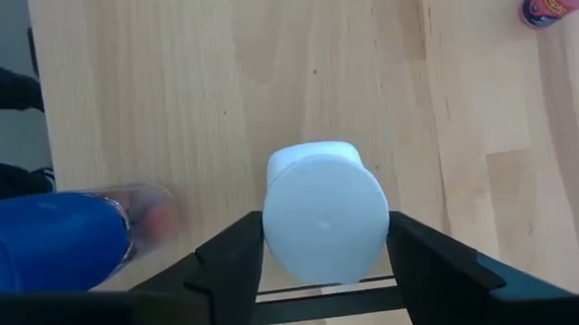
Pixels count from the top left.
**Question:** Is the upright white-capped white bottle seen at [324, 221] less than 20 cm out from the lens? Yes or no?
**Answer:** yes

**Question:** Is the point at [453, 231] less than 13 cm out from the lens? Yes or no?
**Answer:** no

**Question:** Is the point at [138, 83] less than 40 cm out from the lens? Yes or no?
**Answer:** yes

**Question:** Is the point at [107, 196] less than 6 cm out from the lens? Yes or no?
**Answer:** no

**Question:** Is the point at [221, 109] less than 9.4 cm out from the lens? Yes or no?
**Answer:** no

